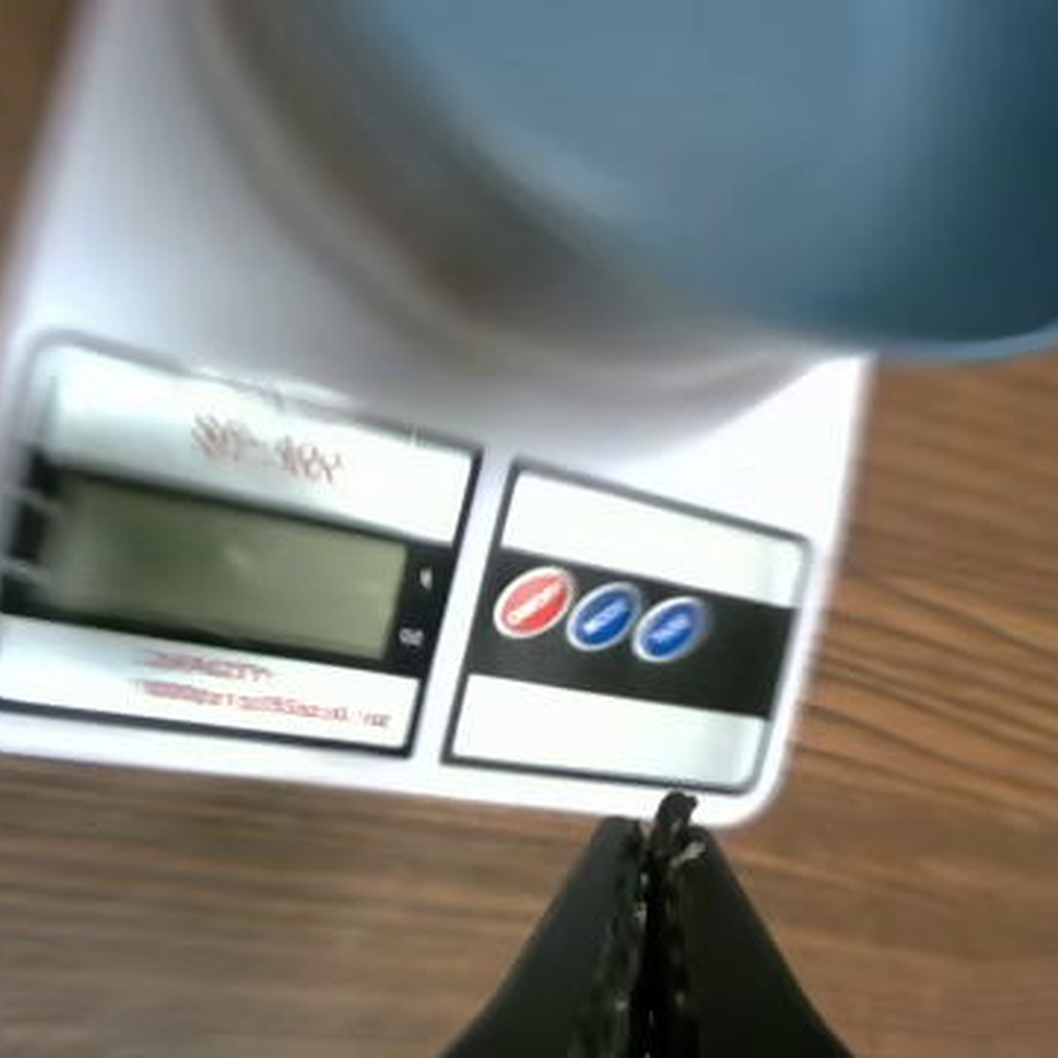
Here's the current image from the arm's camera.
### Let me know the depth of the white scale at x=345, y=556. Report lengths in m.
It's roughly 0.161 metres from the lens.

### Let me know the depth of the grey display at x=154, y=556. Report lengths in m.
It's roughly 0.148 metres from the lens.

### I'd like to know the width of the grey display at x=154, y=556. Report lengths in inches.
Around 0.8 inches, I'd say.

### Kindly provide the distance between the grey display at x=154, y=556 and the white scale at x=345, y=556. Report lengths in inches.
1.1 inches

